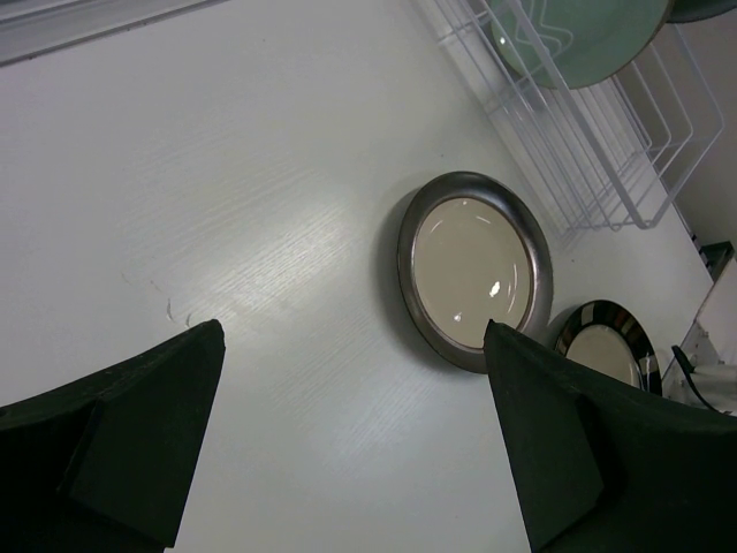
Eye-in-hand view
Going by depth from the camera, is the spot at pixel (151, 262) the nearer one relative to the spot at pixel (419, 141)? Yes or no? Yes.
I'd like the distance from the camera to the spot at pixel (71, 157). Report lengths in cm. 34.1
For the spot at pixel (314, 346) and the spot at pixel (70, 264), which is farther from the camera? spot at pixel (314, 346)
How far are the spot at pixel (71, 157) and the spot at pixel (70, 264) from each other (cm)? 8.3
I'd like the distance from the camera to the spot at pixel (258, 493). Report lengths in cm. 36.7
